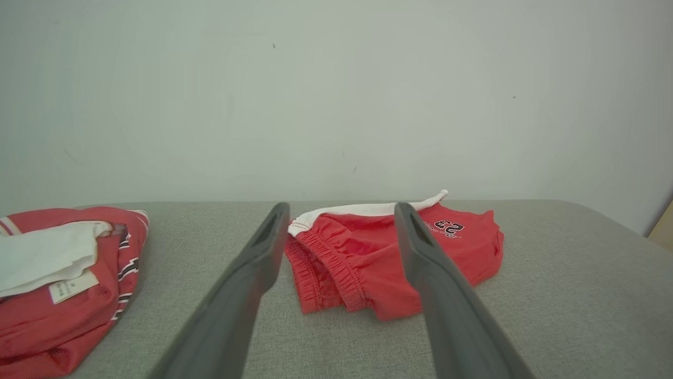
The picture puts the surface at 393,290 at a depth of 22.4 cm.
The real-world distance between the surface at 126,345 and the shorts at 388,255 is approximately 22.6 cm.
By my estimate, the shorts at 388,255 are 25.6 cm from the camera.
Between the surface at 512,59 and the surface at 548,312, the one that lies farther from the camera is the surface at 512,59.
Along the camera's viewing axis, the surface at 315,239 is 24.5 cm out.
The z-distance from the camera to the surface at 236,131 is 53.0 cm.
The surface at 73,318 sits 18.5 cm from the camera.
